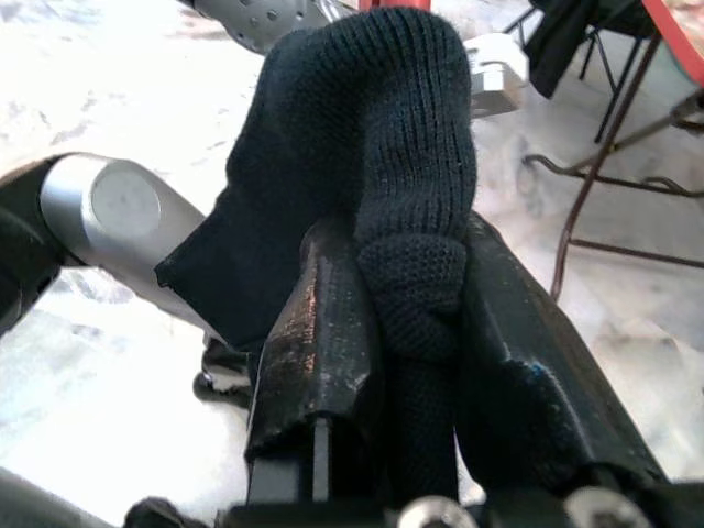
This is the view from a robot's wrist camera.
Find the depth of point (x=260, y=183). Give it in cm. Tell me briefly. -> Point (x=260, y=183) lies at roughly 10.3cm from the camera.
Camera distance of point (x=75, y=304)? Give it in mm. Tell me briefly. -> The z-distance from the camera to point (x=75, y=304) is 931mm.
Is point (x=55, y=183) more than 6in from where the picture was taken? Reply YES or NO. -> YES
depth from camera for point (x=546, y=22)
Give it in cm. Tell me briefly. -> Point (x=546, y=22) appears at a camera distance of 76.2cm.
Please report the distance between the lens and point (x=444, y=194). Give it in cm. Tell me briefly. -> Point (x=444, y=194) sits 6.7cm from the camera.
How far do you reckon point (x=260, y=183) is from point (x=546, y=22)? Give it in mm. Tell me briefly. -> A string stretched from point (x=260, y=183) to point (x=546, y=22) would measure 846mm.
